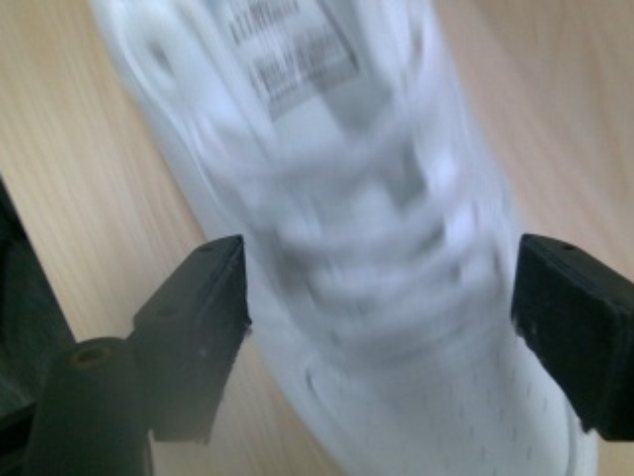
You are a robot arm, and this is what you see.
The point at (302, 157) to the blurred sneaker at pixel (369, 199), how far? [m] Approx. 0.029 m.
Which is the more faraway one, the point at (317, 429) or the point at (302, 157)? The point at (317, 429).
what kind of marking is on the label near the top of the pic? dark barcode-like lines
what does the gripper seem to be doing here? grasping a piece of footwear
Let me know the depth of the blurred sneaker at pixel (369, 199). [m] Approx. 0.161 m.
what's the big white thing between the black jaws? a sandal or slipper-type shoe
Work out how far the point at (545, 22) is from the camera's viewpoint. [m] Approx. 0.174 m.
